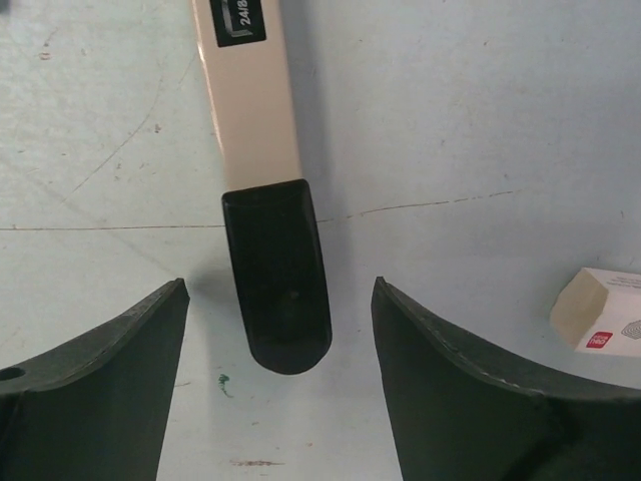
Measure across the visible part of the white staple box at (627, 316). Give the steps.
True size ≈ 3.4 cm
Edge pixels: (623, 356), (632, 273)
Apparent size = √((632 − 623)² + (356 − 273)²) = 83 px
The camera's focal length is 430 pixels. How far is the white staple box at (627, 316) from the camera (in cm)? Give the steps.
Distance = focal length × true size / apparent size = 430 × 3.4 / 83 = 17.6 cm
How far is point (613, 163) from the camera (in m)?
0.162
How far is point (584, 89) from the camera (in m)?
0.151
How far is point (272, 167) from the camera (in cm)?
12.4
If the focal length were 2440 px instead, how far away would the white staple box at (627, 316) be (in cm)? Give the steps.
Distance = focal length × true size / apparent size = 2440 × 3.4 / 83 = 100.0 cm
